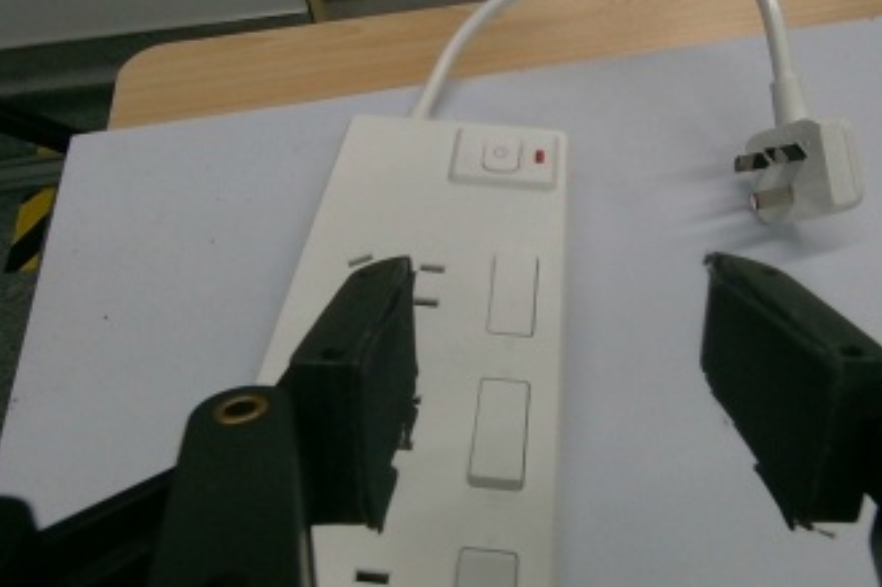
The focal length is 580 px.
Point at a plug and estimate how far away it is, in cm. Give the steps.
Location: (800, 156)
Edge pixels: (786, 124), (812, 216)
Size in the image = √((812 − 786)² + (216 − 124)²) = 96 px
Actual size ≈ 3.5 cm
Depth = focal length × actual size ÷ size in the image = 580 × 3.5 ÷ 96 = 21.1 cm
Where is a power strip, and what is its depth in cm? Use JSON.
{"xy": [446, 191], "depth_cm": 20.7}
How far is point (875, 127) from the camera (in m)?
0.270
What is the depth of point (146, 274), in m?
0.213
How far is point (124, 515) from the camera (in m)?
0.064
